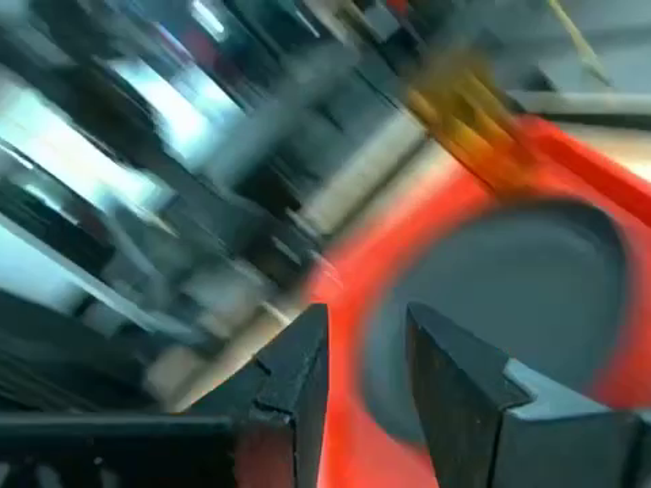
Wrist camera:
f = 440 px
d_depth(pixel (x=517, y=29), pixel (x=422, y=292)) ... 240 centimeters
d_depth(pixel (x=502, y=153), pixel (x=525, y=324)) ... 12 centimeters
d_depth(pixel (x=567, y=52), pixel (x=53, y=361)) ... 165 centimeters
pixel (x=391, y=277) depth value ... 47 centimeters
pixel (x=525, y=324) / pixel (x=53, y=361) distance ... 62 centimeters
